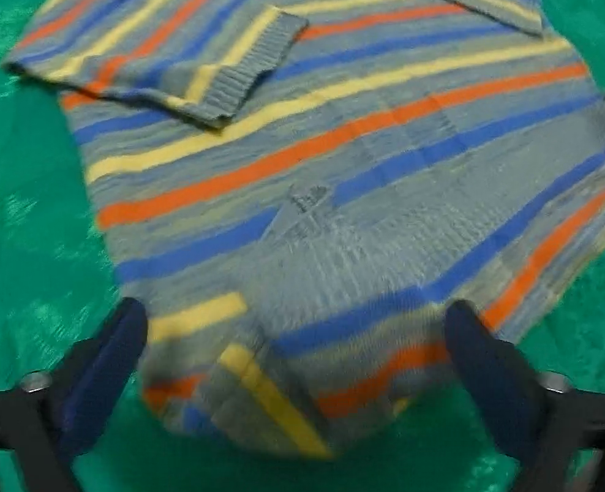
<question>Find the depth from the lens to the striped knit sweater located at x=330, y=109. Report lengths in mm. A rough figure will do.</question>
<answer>157</answer>
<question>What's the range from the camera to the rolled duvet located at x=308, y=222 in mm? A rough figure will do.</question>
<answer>Not in view</answer>
